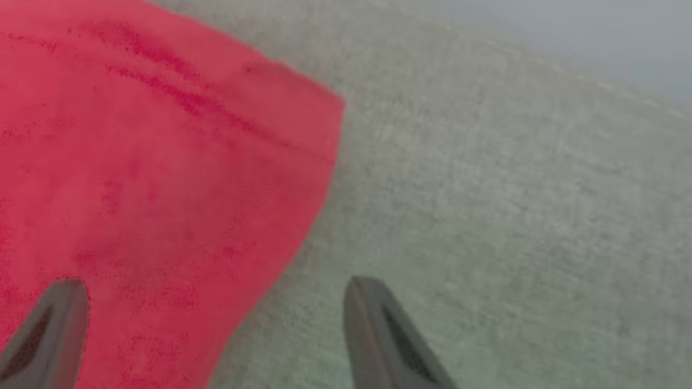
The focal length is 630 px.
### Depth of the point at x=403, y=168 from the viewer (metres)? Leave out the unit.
0.162

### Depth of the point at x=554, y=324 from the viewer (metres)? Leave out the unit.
0.163

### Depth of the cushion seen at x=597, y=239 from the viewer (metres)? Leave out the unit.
0.172

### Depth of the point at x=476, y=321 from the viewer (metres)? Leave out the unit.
0.158

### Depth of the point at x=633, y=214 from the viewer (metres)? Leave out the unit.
0.176

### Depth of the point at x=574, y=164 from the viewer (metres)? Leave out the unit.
0.178

